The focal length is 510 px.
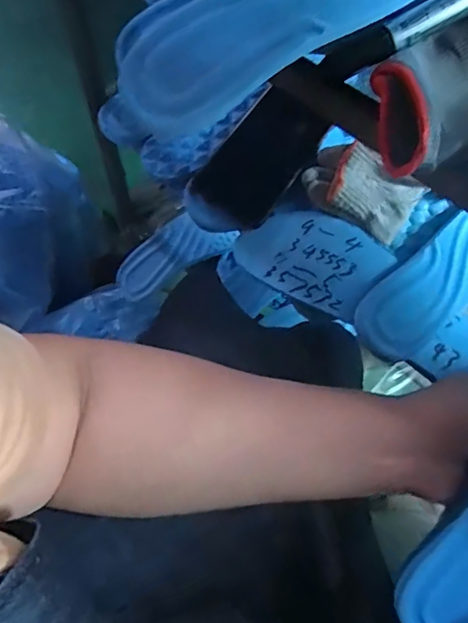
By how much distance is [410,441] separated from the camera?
0.30m

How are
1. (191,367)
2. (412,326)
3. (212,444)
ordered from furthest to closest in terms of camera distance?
(412,326) → (191,367) → (212,444)

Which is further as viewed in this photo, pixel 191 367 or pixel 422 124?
pixel 191 367

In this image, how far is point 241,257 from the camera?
42.9 cm

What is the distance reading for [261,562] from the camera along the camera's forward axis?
0.41 m

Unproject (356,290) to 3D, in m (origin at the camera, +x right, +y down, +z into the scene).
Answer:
(0.100, -0.019, 0.416)

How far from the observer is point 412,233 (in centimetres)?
44.7

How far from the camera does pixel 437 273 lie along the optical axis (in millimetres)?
418

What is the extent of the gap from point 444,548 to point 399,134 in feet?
0.80

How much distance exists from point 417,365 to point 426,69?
0.23m

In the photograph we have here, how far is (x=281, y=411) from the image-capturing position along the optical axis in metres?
0.31

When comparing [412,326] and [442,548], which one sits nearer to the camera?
[442,548]

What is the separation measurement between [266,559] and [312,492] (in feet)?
0.40

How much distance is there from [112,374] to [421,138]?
0.717 feet

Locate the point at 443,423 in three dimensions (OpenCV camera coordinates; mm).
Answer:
(121, 63, 303)

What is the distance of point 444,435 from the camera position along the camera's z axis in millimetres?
301

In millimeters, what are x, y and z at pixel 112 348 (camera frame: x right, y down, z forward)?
(-78, 22, 330)

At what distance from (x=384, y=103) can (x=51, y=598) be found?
0.895ft

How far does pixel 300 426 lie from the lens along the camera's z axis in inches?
12.15

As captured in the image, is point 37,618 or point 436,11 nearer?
point 37,618

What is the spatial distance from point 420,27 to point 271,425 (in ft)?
0.78

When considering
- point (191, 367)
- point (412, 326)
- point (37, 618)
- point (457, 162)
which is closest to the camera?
point (37, 618)

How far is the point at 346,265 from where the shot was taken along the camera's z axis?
0.42 m
